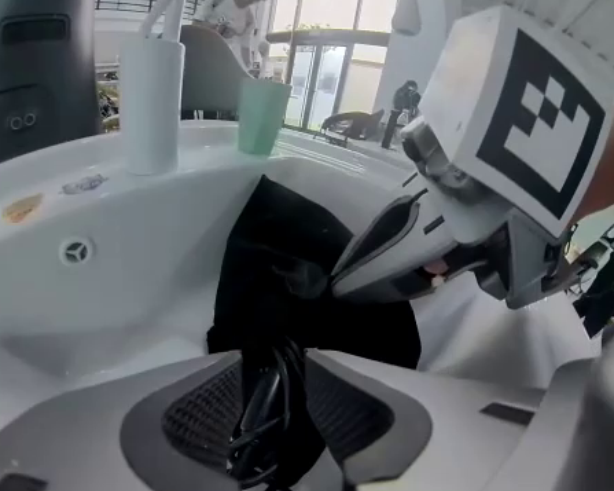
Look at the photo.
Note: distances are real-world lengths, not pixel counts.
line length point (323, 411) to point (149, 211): 190 mm
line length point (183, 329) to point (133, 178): 161 mm
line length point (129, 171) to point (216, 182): 84 mm
